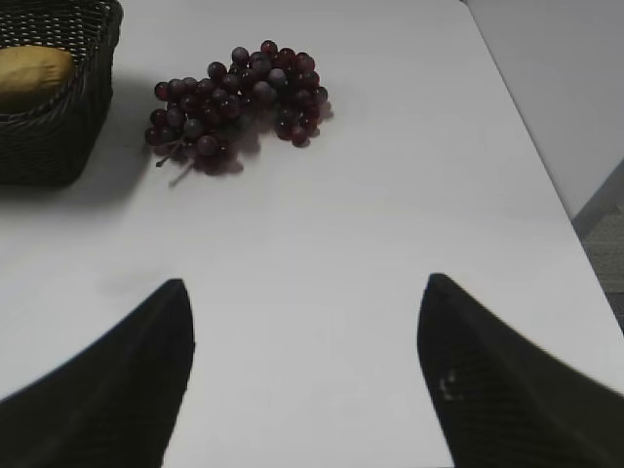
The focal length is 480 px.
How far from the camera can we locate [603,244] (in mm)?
1331

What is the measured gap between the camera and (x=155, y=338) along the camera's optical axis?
93 mm

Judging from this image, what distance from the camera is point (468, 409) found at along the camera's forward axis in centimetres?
9.2

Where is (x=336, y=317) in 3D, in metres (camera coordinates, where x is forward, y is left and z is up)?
(0.359, -0.017, -0.076)

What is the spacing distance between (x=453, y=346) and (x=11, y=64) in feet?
1.536

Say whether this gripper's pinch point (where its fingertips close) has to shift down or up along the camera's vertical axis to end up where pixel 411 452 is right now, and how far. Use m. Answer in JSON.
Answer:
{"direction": "down", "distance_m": 0.124}

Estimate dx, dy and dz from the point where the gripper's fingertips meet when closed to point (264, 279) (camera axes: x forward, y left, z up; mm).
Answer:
(256, 38, -24)

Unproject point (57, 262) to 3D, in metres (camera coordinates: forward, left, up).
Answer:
(0.377, 0.201, -0.036)

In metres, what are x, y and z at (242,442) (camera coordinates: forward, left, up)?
(0.303, 0.045, -0.142)

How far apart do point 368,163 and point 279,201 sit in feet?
0.320

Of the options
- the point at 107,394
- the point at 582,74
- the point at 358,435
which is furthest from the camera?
the point at 582,74

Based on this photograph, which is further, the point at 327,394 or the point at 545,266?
the point at 545,266

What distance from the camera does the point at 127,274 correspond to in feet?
1.224

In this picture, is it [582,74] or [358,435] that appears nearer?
[358,435]

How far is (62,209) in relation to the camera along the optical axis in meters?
0.408

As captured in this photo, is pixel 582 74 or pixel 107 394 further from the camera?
pixel 582 74

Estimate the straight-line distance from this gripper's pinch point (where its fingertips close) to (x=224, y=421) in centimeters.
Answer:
22.5

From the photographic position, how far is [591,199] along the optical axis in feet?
1.374

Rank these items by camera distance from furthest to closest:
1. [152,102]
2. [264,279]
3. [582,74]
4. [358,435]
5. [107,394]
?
[152,102] → [582,74] → [264,279] → [358,435] → [107,394]

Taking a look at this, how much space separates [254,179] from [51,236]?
0.173 m

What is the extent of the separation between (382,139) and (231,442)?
0.308 m

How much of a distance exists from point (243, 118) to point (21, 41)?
0.804ft

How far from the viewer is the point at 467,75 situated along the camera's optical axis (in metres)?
0.555

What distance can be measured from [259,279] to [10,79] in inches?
11.08

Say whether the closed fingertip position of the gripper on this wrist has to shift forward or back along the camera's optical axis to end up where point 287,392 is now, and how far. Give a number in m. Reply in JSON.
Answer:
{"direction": "forward", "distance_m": 0.202}

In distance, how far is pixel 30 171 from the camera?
0.391 m

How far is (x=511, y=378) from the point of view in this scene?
7.6 centimetres
